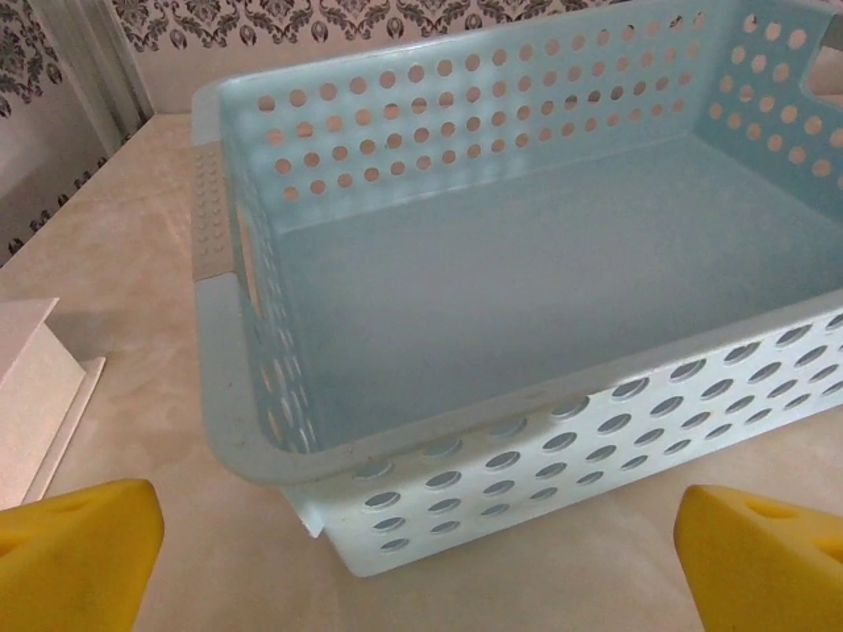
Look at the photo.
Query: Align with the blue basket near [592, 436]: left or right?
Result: right
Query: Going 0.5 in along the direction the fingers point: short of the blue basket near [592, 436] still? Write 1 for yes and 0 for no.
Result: 1
